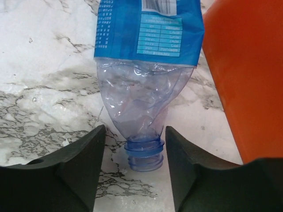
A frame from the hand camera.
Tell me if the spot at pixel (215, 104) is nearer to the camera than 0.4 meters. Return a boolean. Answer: True
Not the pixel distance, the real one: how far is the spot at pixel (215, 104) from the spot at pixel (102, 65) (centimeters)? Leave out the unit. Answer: 12.1
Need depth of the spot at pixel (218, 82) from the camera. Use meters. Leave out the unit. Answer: 0.178
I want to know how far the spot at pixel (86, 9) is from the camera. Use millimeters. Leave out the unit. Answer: 158
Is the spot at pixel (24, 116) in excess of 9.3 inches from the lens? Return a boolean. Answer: False
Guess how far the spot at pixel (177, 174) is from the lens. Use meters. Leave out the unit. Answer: 0.098
